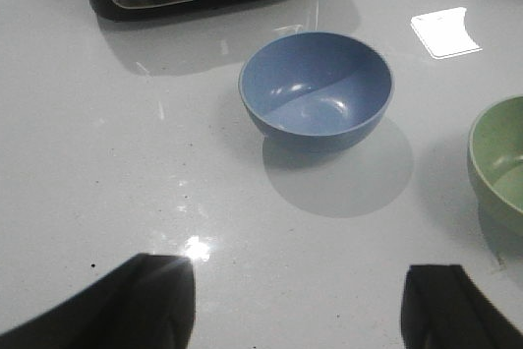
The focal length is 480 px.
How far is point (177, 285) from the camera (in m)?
0.100
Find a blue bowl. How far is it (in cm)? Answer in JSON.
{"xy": [317, 87], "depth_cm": 48.2}
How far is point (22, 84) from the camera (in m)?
0.506
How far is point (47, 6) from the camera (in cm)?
59.1
